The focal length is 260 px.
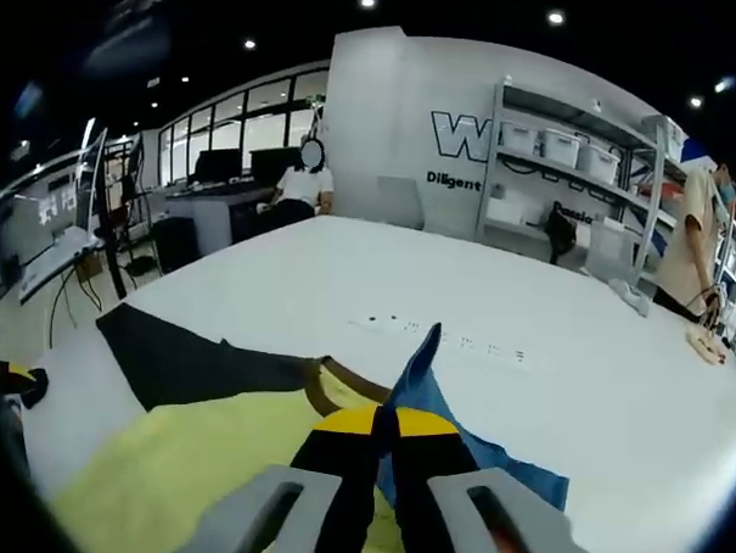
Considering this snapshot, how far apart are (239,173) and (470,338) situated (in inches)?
116.41

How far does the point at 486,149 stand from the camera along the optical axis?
200.9 cm

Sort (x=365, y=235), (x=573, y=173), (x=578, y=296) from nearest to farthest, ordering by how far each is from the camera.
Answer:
(x=578, y=296) < (x=365, y=235) < (x=573, y=173)

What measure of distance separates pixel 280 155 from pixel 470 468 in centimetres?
356.6

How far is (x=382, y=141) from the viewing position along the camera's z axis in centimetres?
224.4

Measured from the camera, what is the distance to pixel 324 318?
37.3 centimetres

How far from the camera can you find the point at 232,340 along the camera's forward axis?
305 mm

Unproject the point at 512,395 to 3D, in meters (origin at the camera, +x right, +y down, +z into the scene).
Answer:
(0.172, 0.140, 0.247)

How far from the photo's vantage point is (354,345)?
325 mm

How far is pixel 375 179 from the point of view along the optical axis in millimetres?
2408

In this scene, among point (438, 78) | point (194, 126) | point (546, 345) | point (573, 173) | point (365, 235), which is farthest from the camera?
point (194, 126)

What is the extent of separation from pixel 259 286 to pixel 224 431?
30.0 cm

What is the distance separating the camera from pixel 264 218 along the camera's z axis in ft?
6.312

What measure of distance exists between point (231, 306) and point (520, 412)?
0.438m

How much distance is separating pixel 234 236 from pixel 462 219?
2059 mm

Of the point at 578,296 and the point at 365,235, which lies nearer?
the point at 578,296

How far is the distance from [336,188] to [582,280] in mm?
2342

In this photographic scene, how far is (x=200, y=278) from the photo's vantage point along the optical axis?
0.458 metres

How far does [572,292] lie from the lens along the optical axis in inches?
21.29

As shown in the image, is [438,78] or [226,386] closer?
[226,386]

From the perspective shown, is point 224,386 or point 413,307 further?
point 413,307

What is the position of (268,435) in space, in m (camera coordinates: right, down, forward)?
(-0.092, 0.142, 0.187)

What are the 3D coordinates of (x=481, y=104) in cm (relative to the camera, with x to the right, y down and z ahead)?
(103.4, -164.5, 184.9)
